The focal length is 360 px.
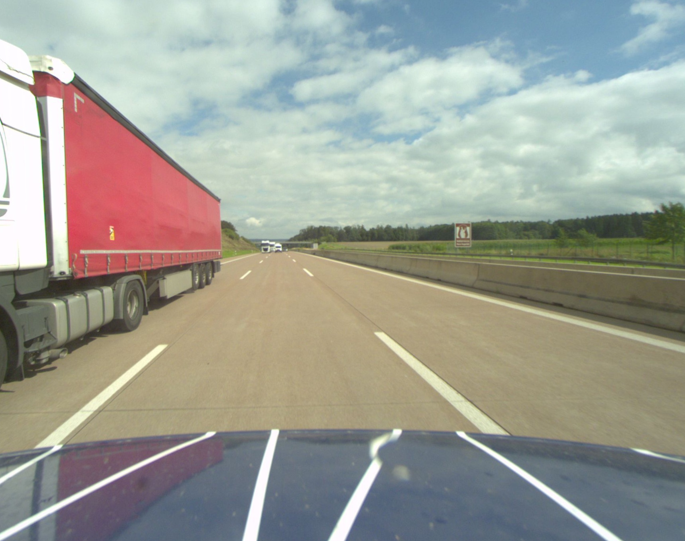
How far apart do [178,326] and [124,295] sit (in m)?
1.66

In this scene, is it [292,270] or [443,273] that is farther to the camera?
[292,270]

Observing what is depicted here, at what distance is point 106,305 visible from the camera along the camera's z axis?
544 centimetres

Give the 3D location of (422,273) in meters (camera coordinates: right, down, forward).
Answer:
(3.32, 0.09, 16.97)

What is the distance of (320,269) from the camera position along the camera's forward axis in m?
24.2

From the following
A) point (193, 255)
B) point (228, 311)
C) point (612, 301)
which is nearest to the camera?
point (612, 301)

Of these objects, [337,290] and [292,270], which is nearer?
[337,290]

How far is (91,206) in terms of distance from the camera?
15.6 ft

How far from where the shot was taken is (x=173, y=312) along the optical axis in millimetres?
8960

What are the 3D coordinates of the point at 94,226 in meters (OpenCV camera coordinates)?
(-3.73, -0.65, 4.82)

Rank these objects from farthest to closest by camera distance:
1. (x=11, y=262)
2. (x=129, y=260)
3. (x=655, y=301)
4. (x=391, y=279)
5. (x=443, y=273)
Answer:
(x=391, y=279) → (x=443, y=273) → (x=655, y=301) → (x=129, y=260) → (x=11, y=262)

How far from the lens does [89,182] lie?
469cm

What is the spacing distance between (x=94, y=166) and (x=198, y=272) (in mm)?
7758

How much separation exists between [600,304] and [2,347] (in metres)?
9.89

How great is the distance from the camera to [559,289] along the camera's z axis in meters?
9.33

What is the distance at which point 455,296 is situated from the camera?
38.3 ft

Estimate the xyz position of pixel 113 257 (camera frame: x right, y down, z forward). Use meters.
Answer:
(-3.91, -0.21, 5.53)

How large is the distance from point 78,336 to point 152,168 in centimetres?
432

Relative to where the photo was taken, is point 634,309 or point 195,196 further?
point 195,196

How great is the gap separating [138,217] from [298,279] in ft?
36.9

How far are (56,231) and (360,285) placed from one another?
1168 centimetres

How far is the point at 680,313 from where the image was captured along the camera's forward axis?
6875 mm

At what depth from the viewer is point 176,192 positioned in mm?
9469
